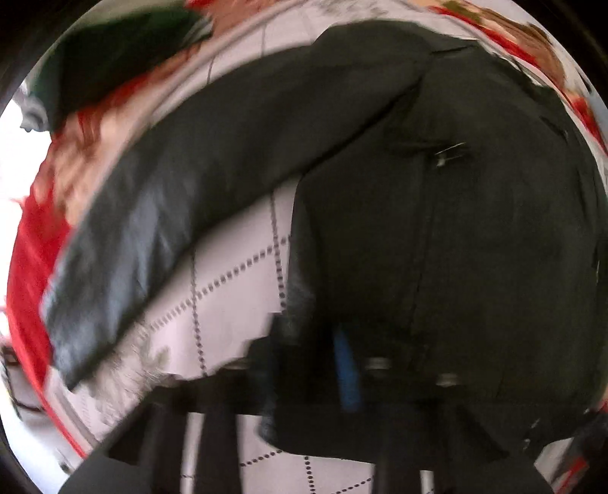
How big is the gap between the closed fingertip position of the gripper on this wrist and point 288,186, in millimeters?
80

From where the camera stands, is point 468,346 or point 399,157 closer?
point 468,346

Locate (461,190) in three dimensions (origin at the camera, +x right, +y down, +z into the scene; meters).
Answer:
(0.092, -0.039, 0.111)

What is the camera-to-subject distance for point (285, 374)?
78 mm

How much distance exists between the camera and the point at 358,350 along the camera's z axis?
0.265 feet

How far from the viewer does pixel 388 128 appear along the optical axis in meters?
0.12

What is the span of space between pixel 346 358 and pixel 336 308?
0.04 meters

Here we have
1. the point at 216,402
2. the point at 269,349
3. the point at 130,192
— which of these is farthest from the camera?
the point at 130,192

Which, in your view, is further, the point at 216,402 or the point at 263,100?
the point at 263,100

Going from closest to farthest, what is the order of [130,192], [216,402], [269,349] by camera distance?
[216,402] → [269,349] → [130,192]

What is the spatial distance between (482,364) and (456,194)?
96 millimetres

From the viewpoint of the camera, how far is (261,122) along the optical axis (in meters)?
0.12

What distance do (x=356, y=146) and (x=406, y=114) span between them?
4.6 centimetres

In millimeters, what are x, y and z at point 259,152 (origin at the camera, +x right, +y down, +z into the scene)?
(-27, -62, 127)

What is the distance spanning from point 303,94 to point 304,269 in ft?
0.35

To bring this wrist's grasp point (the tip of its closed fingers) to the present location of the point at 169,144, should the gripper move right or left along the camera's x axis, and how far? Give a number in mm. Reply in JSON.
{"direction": "left", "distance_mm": 87}

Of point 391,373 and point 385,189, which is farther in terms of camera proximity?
point 385,189

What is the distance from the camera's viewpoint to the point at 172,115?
4.67 inches

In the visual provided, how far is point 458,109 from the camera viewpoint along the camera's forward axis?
112 mm

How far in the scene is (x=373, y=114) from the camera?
0.12m

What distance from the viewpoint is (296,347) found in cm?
9.1

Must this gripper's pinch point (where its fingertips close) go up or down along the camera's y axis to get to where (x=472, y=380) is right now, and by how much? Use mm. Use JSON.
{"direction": "down", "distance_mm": 28}

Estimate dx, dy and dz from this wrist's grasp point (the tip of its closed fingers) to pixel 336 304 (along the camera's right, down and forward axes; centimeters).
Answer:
(1.5, -1.1, -1.8)

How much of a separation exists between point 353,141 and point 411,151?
0.120 feet

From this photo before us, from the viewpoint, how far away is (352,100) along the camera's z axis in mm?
120

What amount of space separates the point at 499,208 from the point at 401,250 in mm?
73

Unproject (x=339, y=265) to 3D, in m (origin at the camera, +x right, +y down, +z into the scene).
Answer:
(0.017, 0.005, 0.117)
